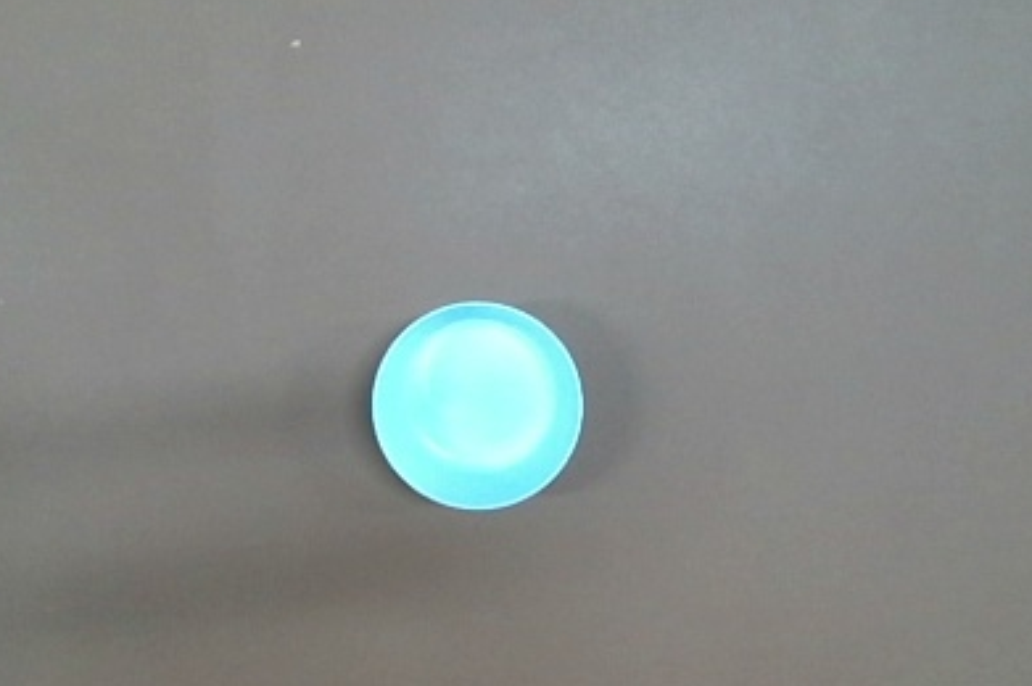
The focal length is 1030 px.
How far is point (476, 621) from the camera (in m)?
0.65
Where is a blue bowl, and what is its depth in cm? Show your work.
Pixel: (476, 389)
Opposite edges: (373, 406), (581, 406)
Span in the image = 581 - 373 = 208 px
Physical span: about 12.2 cm
Distance from the camera = focal length * physical span / span in the image = 1030 * 12.2 / 208 = 60.4 cm
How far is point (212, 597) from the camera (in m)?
0.65
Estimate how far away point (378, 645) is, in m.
0.66
